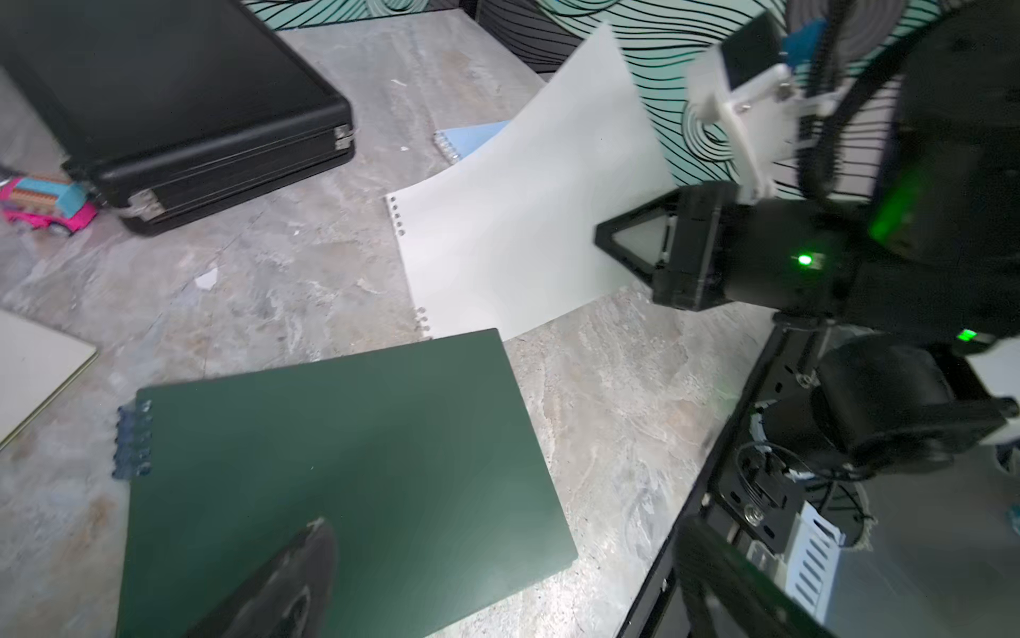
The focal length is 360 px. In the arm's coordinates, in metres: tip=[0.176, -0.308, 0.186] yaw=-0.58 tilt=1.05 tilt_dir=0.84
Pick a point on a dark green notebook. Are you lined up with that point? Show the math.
Dark green notebook: at (388, 442)
Spot straight below the gripper: (436, 553)
Offset right in the picture: about -0.042 m
Offset up in the picture: about 0.067 m
Picture right, in the arm's axes = (cos(yaw), sin(yaw)) = (cos(-0.58), sin(-0.58)) = (0.836, -0.548)
Picture up, in the arm's axes = (-sin(yaw), cos(yaw)) = (0.548, 0.836)
Move = offset right * picture right + offset up * picture up = -0.042 * (0.836, -0.548) + 0.067 * (0.548, 0.836) = (0.002, 0.079) m
Goal = tip + move = (0.176, -0.308) + (0.002, 0.079) = (0.178, -0.229) m
Distance to move = sqrt(0.002^2 + 0.079^2) = 0.079 m
Lined up (within 0.02 m)? 0.079 >= 0.02, so no
